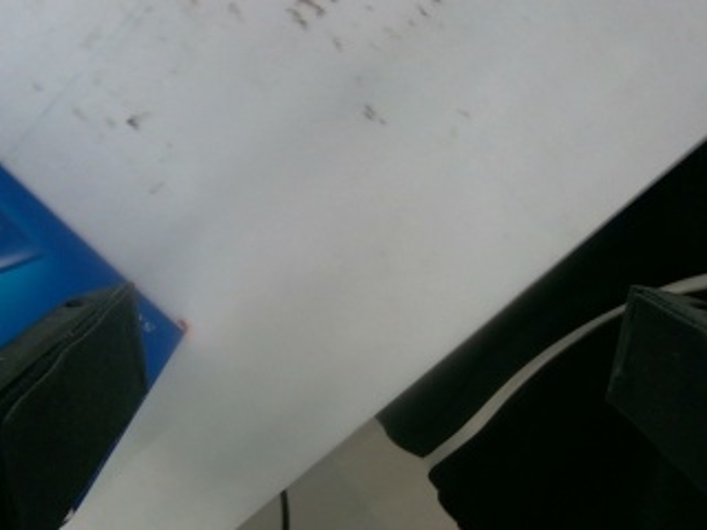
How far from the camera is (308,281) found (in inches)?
12.72

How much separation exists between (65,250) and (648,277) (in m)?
0.46

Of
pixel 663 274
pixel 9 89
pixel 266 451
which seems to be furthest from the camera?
pixel 663 274

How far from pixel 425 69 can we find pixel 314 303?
0.542 feet

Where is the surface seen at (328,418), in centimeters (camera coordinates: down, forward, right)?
(11.3, 35.3, -1.9)

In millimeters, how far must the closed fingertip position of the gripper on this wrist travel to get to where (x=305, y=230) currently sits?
205

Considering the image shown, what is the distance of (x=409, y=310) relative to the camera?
337 millimetres

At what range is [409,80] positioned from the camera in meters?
0.30

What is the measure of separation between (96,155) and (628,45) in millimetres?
337

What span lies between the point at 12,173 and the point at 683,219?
51.9cm

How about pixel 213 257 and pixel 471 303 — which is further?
pixel 471 303

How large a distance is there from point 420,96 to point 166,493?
339mm

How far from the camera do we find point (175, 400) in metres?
0.34

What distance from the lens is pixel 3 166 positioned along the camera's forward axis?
11.10 inches

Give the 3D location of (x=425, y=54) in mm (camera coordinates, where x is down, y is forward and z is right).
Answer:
(-128, 293, 43)

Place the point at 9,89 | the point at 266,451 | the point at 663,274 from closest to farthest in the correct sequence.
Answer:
the point at 9,89 → the point at 266,451 → the point at 663,274

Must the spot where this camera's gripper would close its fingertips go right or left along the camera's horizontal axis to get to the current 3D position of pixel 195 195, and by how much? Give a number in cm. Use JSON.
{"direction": "left", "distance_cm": 10.4}

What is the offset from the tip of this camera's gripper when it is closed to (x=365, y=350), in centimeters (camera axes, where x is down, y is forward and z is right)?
(5.3, 22.8, 0.5)

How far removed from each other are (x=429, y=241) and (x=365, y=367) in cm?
10.1

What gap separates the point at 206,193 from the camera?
300mm

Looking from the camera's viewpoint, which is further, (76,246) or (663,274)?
(663,274)

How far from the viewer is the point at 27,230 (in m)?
0.26

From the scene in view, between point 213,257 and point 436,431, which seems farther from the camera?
point 436,431

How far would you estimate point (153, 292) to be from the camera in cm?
31.4

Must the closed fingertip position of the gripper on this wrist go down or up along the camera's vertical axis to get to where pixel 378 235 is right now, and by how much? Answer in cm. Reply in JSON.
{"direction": "up", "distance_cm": 2.7}

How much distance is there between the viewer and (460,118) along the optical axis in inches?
12.01

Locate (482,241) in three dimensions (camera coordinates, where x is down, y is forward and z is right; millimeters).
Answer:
(-16, 329, 87)
